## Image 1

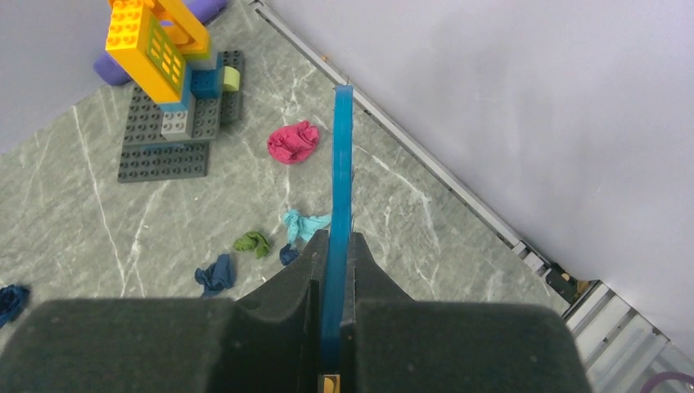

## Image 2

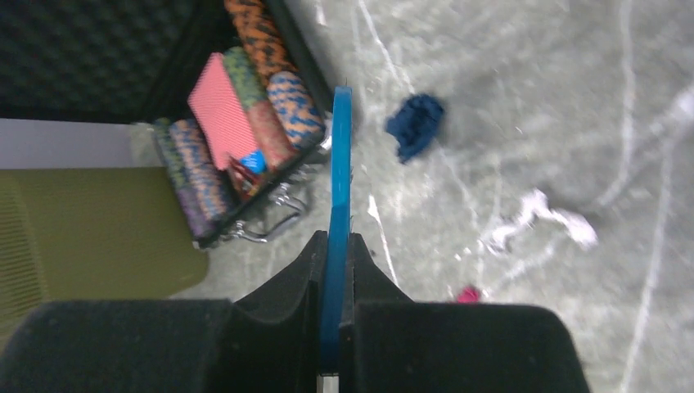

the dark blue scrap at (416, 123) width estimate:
47 mm
